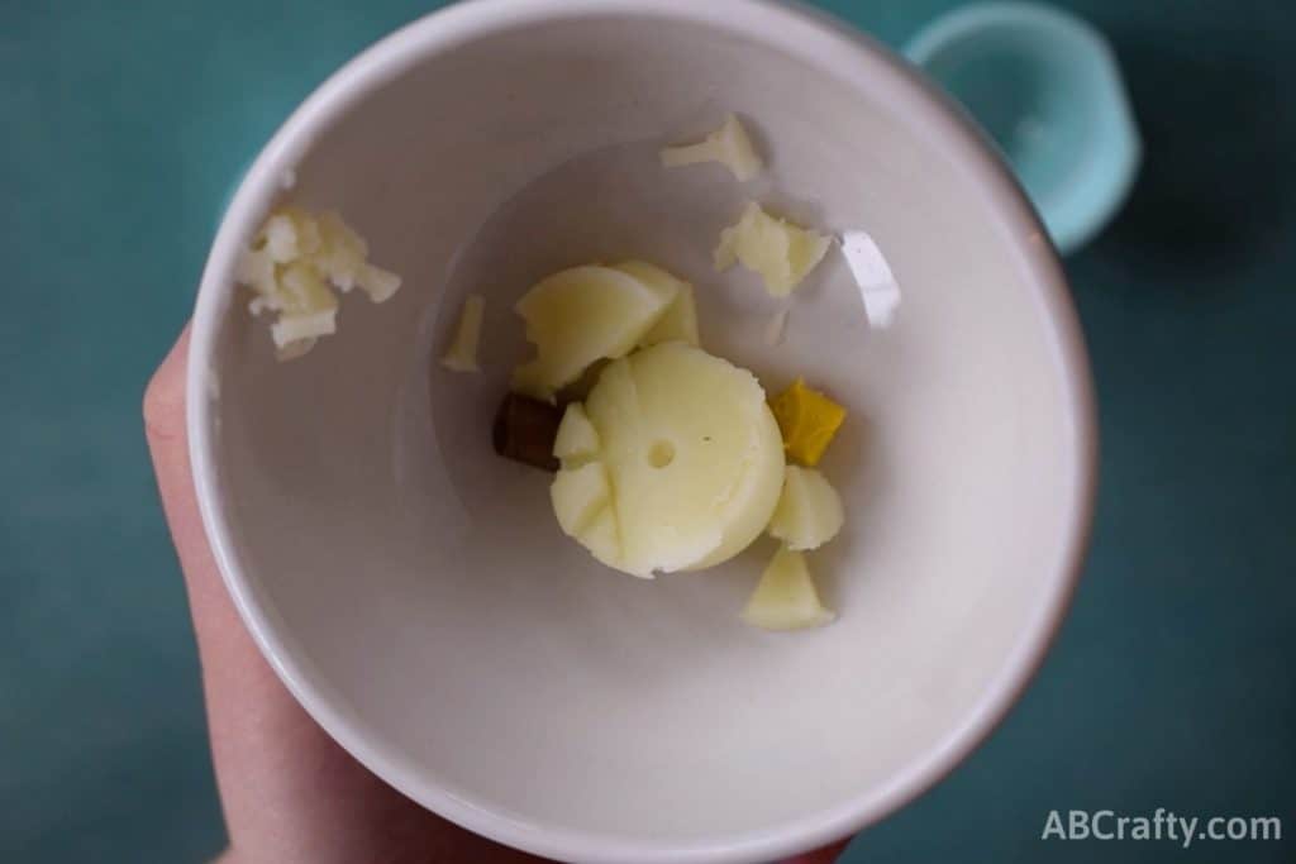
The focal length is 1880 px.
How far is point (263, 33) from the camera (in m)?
0.34
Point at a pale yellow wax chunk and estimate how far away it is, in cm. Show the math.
Location: (671, 462)
Endpoints: (623, 571), (718, 358)
Span in pixels = sqrt((718 - 623)**2 + (571 - 358)**2) = 233 px
True span ~ 3.4 cm
Distance from the camera = focal length * true span / span in pixels = 1880 * 3.4 / 233 = 27.4 cm
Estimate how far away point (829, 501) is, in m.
0.28
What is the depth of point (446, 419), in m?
0.29
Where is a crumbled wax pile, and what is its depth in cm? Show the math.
Location: (308, 275)
Endpoints: (253, 314), (357, 233)
Span in pixels = sqrt((357 - 253)**2 + (314 - 233)**2) = 132 px
True span ~ 1.8 cm
Distance from the camera = focal length * true span / span in pixels = 1880 * 1.8 / 132 = 25.6 cm
